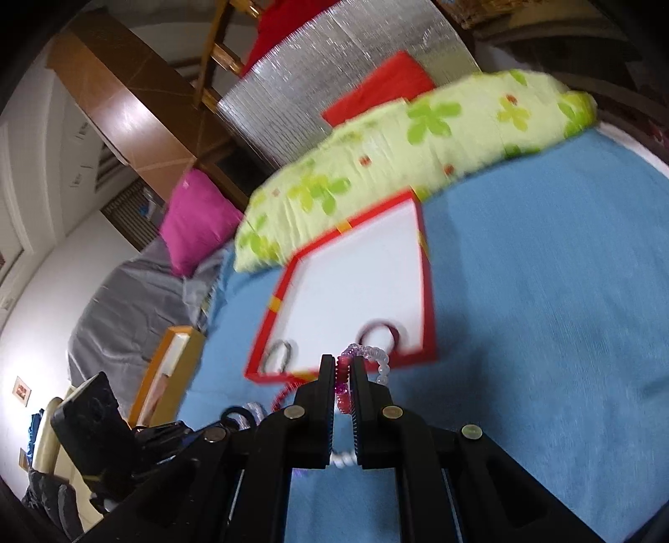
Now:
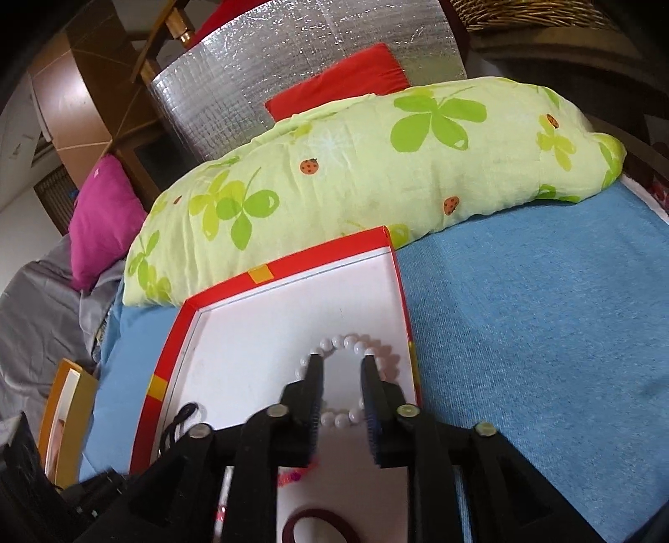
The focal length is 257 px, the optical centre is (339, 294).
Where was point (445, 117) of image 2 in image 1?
[435, 117]
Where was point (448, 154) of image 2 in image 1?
[439, 140]
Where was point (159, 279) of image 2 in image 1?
[270, 244]
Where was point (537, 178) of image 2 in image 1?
[500, 142]
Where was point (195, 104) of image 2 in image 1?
[261, 121]
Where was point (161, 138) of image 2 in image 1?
[235, 152]
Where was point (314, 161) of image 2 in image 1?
[366, 157]
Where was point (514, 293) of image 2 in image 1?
[484, 209]
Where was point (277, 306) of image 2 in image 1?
[355, 241]
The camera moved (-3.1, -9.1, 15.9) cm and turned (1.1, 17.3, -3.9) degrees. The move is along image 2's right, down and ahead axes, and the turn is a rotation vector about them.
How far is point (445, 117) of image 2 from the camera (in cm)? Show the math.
Match in image 1: (435, 117)
Lens distortion: too large to triangulate
Estimated depth ≈ 17.8 cm
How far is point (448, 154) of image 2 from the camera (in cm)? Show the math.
Match in image 1: (439, 140)
Lens distortion: too large to triangulate
Estimated depth ≈ 18.1 cm
